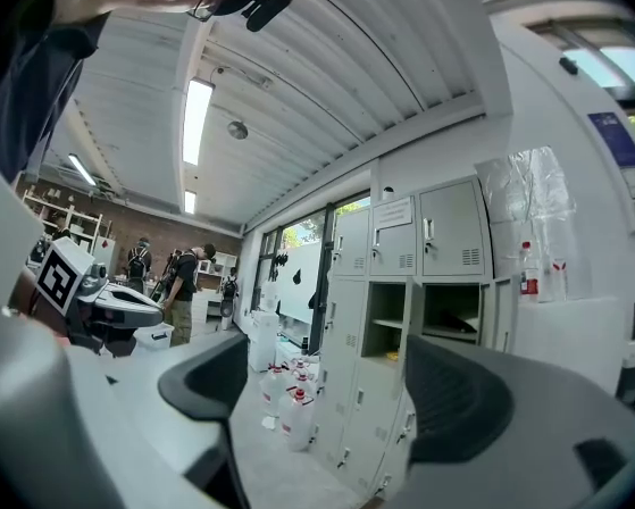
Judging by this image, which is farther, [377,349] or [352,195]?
[352,195]

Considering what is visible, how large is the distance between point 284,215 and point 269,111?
76.77 inches

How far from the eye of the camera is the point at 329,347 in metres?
1.02

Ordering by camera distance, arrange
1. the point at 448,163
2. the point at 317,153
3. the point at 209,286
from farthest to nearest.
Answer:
the point at 209,286, the point at 317,153, the point at 448,163

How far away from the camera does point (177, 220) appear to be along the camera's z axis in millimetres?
3861

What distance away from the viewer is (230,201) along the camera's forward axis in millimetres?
3527

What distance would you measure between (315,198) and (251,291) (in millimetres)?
3007

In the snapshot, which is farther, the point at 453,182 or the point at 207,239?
the point at 207,239

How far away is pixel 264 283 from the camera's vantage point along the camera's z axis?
96.45 inches

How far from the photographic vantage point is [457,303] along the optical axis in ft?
2.54

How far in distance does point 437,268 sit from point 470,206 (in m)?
0.31

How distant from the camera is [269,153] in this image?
2.04 m

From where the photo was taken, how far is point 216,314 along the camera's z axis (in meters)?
4.24

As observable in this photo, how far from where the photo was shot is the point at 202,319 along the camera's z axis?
380.6 centimetres

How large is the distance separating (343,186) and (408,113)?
1.12 metres

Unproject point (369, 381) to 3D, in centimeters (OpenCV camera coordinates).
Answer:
(26.4, 65.7, 74.6)

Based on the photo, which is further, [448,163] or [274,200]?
[274,200]

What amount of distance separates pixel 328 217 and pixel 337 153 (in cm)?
90.3

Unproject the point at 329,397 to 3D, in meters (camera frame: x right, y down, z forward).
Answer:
(0.071, 0.904, 0.902)

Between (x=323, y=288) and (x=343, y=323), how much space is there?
1.29 meters

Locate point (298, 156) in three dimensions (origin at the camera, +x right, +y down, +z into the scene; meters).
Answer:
(-0.257, -1.269, 2.031)

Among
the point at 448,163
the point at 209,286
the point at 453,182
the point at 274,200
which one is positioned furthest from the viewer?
the point at 209,286

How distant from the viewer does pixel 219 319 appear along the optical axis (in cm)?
429.7
